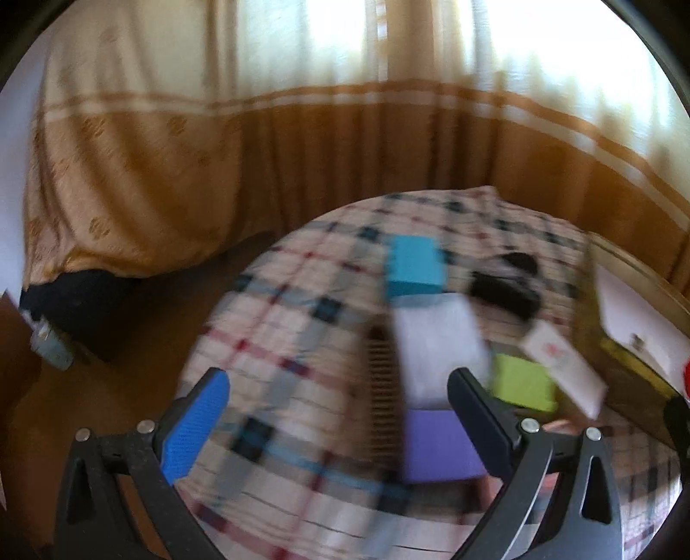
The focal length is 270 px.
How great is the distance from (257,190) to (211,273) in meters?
0.46

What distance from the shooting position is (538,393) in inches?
4.31

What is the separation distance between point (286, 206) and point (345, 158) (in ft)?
1.44

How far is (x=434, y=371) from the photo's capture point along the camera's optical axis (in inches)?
5.51

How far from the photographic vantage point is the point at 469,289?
20.3cm

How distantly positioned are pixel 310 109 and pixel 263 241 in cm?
76.0

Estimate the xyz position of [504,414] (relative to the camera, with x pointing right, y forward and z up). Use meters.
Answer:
(0.057, 0.070, -0.041)

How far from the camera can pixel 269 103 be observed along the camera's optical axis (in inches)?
31.70

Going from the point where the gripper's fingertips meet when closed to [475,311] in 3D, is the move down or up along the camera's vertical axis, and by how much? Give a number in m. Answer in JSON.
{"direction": "up", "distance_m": 0.021}

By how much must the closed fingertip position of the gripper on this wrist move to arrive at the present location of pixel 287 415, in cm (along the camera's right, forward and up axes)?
(-2.8, 0.7, -3.4)

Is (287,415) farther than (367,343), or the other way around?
(367,343)

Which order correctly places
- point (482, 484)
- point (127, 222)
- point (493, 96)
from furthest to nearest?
1. point (127, 222)
2. point (493, 96)
3. point (482, 484)

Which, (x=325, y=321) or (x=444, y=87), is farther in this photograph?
(x=444, y=87)

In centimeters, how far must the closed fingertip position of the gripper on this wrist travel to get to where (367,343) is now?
4.1

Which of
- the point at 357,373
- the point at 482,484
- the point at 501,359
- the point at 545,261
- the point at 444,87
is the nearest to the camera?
the point at 482,484

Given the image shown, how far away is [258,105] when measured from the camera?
83.6 centimetres

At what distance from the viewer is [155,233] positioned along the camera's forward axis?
755mm

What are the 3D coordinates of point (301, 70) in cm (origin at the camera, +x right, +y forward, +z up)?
(-11.9, 62.7, 73.7)

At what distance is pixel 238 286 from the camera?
8.44 inches

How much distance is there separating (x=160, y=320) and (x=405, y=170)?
1135 mm

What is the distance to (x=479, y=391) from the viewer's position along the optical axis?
0.08m

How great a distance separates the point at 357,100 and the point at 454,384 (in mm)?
758

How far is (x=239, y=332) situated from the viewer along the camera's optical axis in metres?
0.18

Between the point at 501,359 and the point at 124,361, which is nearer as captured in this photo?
the point at 501,359

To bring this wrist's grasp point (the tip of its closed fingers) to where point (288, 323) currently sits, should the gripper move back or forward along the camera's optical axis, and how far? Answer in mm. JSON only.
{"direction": "forward", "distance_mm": 57}

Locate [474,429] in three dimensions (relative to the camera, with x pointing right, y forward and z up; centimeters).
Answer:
(5.0, 7.8, -4.9)

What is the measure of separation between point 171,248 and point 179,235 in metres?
0.06
